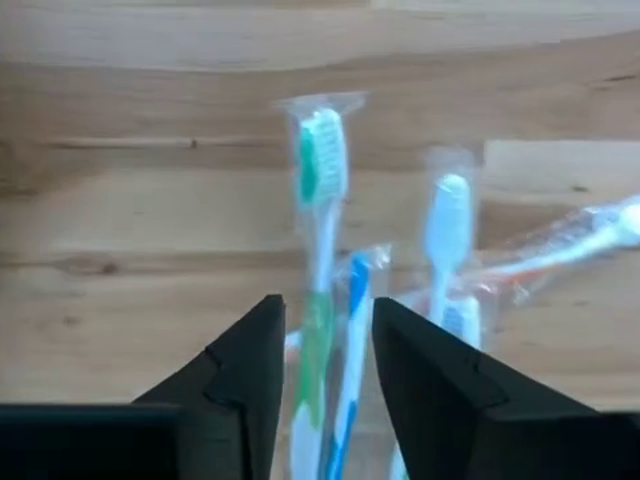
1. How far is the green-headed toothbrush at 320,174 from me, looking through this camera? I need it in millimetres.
151 millimetres
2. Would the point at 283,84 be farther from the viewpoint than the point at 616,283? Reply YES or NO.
NO
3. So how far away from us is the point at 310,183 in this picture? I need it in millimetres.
155 millimetres
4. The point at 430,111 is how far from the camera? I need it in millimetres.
165 millimetres
